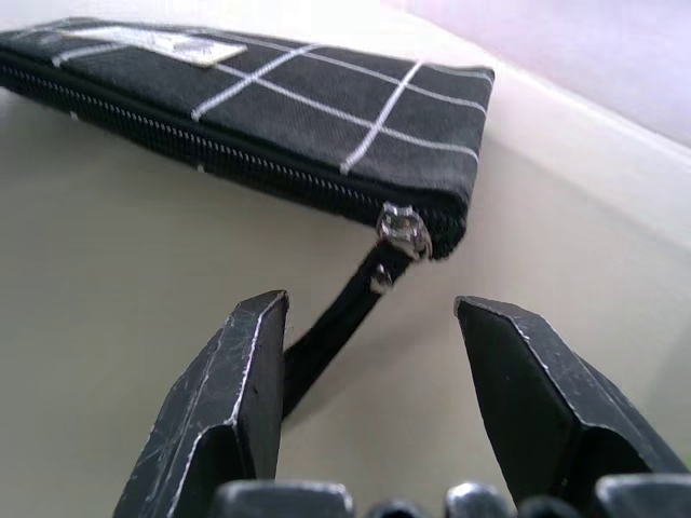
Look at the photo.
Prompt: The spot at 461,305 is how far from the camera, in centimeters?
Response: 9.5

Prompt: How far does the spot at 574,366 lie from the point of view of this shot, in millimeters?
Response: 65

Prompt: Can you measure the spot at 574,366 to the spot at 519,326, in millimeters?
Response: 11

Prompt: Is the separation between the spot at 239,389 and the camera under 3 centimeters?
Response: nope

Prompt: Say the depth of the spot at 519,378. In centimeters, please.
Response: 6.9

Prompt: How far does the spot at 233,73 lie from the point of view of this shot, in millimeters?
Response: 141

